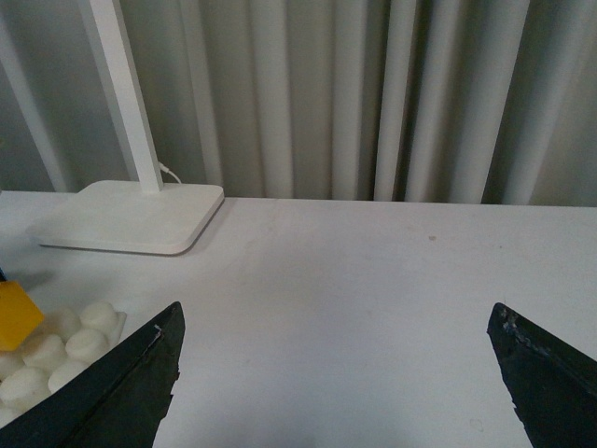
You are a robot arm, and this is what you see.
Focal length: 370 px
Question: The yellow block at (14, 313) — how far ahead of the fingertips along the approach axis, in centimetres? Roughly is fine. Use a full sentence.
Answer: The fingertips would draw even with the yellow block at (14, 313) after a forward move of 11 centimetres.

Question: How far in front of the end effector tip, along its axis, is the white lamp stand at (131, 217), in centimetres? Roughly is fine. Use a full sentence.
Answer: Measured along the approach axis, the fingertips are short of the white lamp stand at (131, 217) by 33 centimetres.

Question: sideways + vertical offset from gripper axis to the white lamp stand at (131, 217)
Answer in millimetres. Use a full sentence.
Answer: Aligning the claw with the white lamp stand at (131, 217) in the gripper frame takes 217 millimetres left and 150 millimetres down.

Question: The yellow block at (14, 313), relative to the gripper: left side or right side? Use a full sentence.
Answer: Compared with the jaws, the yellow block at (14, 313) is off to the left.

